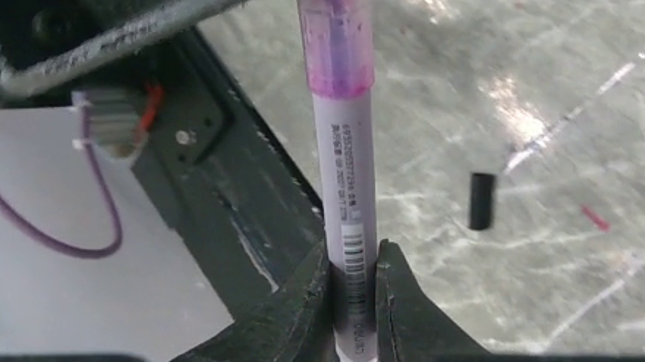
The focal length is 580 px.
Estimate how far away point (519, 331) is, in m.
0.316
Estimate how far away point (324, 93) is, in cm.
10.6
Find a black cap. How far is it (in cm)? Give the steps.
Location: (484, 181)
Edges: (480, 229), (484, 174)
Apparent size = √((484 - 480)² + (229 - 174)²) = 55 px
Actual size ≈ 3.1 cm
Distance from the camera = focal length × actual size / apparent size = 580 × 3.1 / 55 = 32.7 cm
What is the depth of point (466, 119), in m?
0.314
